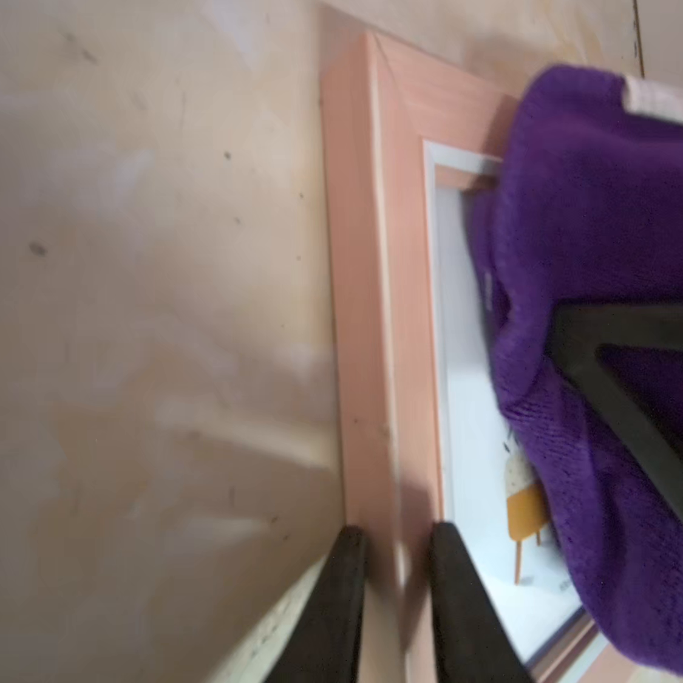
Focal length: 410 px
How far left or right should I steer the arm to line up with the deep purple towelling cloth near [612, 216]? In inches, please. Digits only. Use signs: + is right.
+2.2
Do I correct left or right to get aligned with the tag near [652, 99]?
right
What's the approach-axis offset to the tag near [652, 99] from the fingertips? In inches, please. Digits only.
2.1
By how much should the gripper move forward to bring its tips level with the deep purple towelling cloth near [612, 216]? In inches, please. Digits only.
1.6
